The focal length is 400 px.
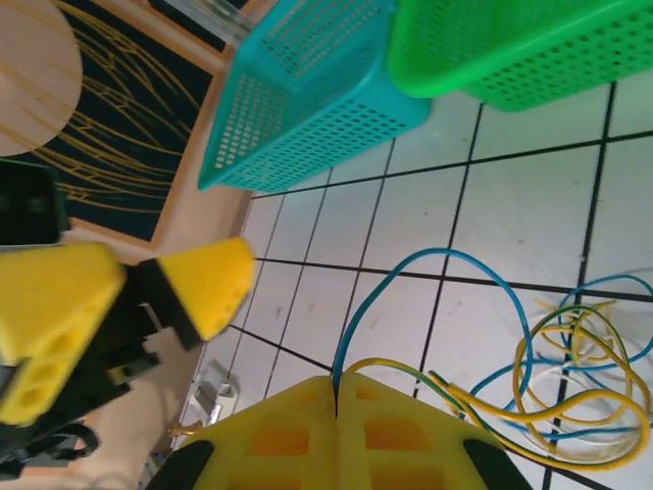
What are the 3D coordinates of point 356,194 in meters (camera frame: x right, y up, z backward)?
(0.033, 0.060, -0.444)

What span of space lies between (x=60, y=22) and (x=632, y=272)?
2.386ft

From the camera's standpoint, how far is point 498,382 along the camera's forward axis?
25.8cm

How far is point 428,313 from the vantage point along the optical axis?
1.047 feet

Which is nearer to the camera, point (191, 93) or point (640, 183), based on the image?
point (640, 183)

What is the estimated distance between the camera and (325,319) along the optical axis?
415 millimetres

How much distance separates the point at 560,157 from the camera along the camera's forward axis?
275 mm

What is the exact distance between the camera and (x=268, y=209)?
0.600 meters

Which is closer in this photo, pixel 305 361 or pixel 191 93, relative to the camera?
pixel 305 361

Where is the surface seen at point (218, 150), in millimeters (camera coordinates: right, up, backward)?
(-154, 141, -576)

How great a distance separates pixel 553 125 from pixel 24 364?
12.87 inches

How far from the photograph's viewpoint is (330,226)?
0.463 metres

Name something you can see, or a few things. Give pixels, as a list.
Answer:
- teal basket [306, 102]

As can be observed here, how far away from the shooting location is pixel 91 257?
4.99 inches

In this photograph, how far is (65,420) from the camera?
16.5 cm

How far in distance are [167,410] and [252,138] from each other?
467mm

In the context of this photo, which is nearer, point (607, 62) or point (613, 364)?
point (613, 364)

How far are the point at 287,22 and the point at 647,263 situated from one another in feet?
1.718
